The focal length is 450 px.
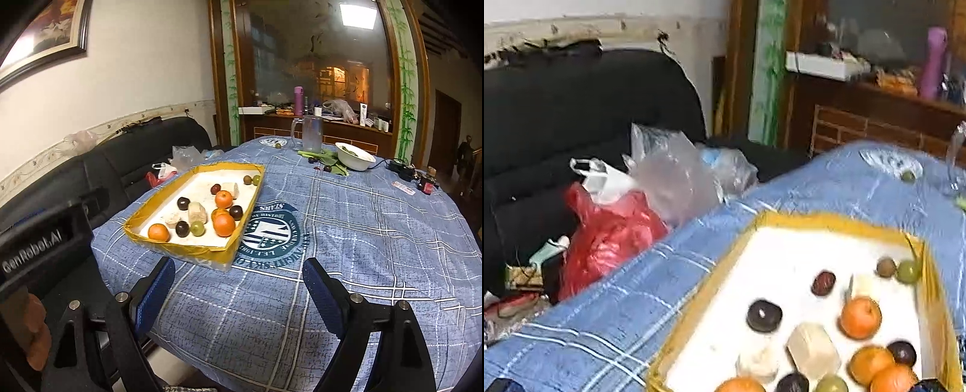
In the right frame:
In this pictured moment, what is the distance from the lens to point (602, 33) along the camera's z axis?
4.615 ft

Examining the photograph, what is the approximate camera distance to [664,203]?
906 millimetres

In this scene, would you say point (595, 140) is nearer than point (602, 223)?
No

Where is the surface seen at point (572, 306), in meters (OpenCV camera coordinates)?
(-0.128, 0.090, 0.349)

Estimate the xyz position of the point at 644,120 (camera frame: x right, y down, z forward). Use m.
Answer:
(-0.241, -0.229, 1.321)

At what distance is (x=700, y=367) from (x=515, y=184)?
0.82m

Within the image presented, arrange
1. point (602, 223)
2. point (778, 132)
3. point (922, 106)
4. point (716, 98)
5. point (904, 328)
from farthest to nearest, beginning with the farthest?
point (716, 98) → point (778, 132) → point (922, 106) → point (602, 223) → point (904, 328)

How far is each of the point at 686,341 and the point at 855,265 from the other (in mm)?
228

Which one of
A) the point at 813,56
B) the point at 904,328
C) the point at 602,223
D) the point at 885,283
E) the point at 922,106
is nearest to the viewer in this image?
the point at 904,328

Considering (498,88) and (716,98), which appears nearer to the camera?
(498,88)

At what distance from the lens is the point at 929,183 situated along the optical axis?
29.22 inches

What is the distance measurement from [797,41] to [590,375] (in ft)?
4.76

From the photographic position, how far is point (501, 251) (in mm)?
872

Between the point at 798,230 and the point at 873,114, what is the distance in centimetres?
104.0

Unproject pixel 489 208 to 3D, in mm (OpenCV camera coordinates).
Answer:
(-522, 16, 889)

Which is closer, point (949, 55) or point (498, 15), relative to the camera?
point (498, 15)

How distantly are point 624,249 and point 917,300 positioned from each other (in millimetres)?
534

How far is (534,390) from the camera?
0.822 ft

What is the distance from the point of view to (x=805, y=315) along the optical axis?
374mm

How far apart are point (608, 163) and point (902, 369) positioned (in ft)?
3.30

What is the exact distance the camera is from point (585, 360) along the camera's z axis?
0.28 meters

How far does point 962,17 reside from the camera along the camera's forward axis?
1.28 m

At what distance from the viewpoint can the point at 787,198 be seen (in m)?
0.57
